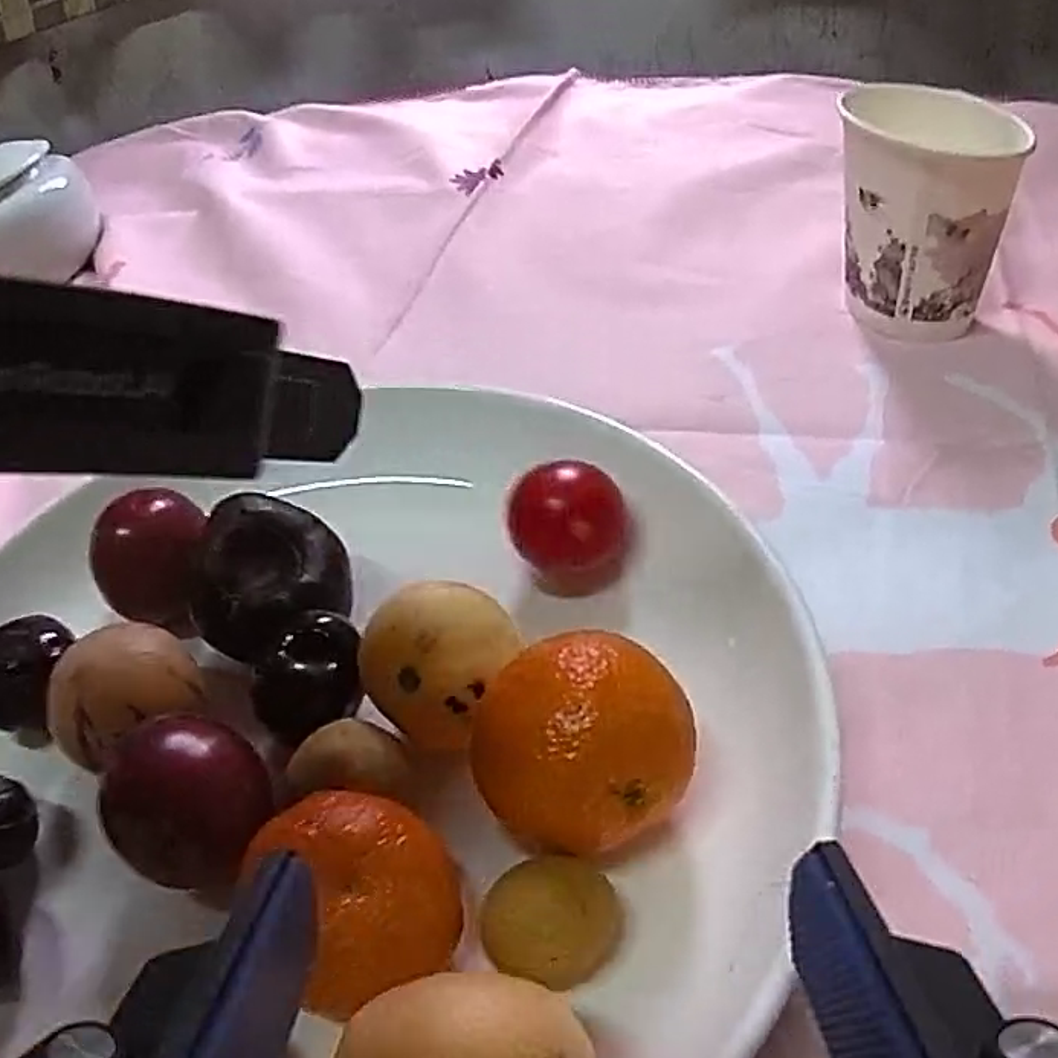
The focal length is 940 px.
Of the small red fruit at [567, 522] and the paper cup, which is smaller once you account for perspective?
the small red fruit
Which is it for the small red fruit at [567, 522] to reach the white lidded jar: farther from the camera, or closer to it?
farther
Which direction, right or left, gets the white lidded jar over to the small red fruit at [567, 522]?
right
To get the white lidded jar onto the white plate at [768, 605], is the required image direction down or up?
down
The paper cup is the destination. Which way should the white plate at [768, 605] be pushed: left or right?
right
